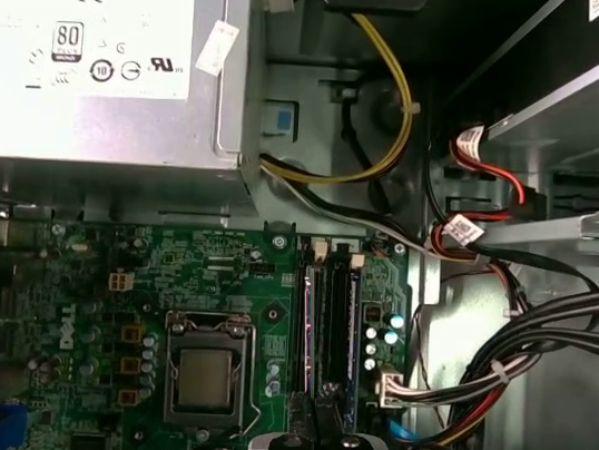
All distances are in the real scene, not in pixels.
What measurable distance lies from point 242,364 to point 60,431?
115 mm

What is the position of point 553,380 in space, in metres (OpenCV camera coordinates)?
(0.168, 0.103, 0.290)

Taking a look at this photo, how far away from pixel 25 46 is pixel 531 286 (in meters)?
0.239

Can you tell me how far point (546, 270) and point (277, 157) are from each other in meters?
0.165

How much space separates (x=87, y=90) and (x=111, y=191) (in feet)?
0.222

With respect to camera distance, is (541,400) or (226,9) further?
(541,400)

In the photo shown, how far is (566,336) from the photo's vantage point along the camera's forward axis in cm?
20.0

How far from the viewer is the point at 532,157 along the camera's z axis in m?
0.249

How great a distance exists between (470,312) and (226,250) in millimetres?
162

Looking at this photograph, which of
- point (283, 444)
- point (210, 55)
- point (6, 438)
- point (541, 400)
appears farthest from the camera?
point (541, 400)

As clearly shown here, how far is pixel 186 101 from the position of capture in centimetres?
12.7

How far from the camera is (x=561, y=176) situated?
11.25 inches

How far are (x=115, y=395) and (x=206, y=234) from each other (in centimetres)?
11.0

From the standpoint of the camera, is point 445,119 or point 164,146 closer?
point 164,146

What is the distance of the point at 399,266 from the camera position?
0.271 meters

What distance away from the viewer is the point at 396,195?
0.286 m

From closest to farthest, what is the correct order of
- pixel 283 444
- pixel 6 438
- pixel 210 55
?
pixel 283 444, pixel 210 55, pixel 6 438

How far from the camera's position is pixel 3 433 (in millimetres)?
233

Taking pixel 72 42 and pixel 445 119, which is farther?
pixel 445 119

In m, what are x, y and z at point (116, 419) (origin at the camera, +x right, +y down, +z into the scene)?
(-0.108, 0.115, 0.253)

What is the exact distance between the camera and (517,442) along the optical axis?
28.5 cm

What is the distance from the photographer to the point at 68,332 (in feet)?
0.839

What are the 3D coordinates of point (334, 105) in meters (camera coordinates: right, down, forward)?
(0.022, -0.077, 0.287)
